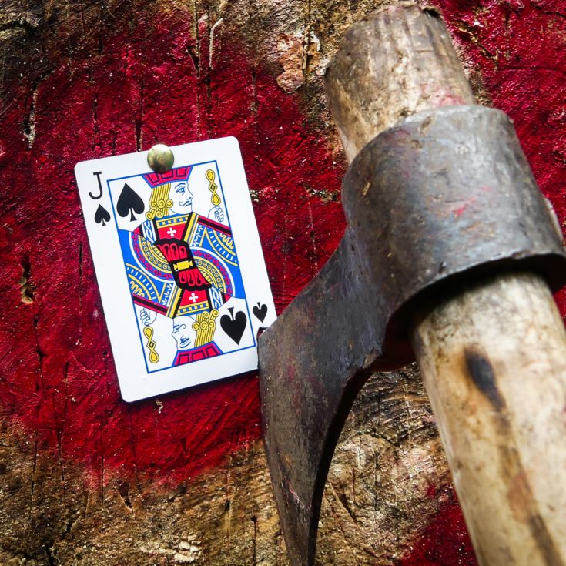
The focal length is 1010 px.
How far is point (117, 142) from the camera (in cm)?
38.0
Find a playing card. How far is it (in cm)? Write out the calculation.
Position in the image: (176, 265)
Endpoints: (172, 147), (190, 385)
Size in pixels = √((190 - 172)² + (385 - 147)²) = 239 px
Actual size ≈ 8.8 cm
Distance = focal length · actual size / size in pixels = 1010 · 8.8 / 239 = 37.2 cm
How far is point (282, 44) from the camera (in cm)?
39.0
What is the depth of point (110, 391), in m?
0.366
